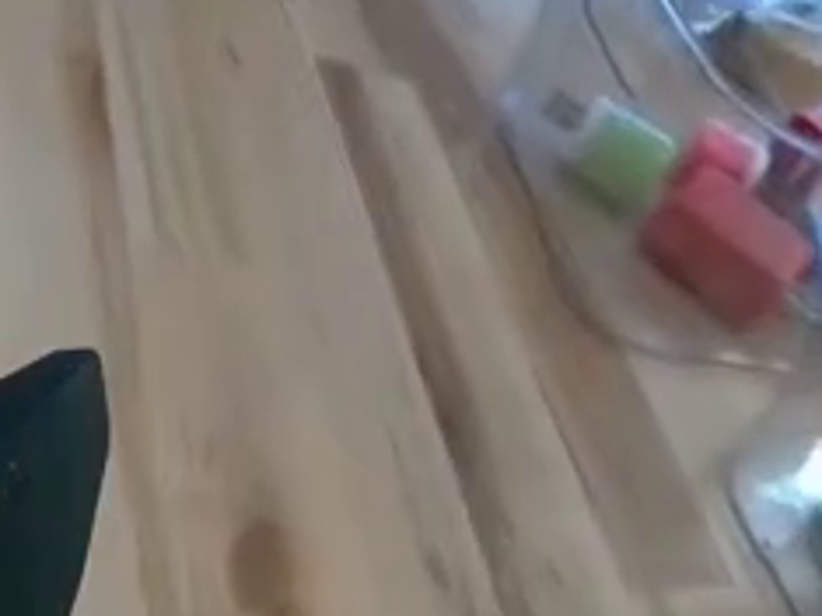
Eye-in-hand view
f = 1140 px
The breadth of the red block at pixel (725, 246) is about 5.9 cm.
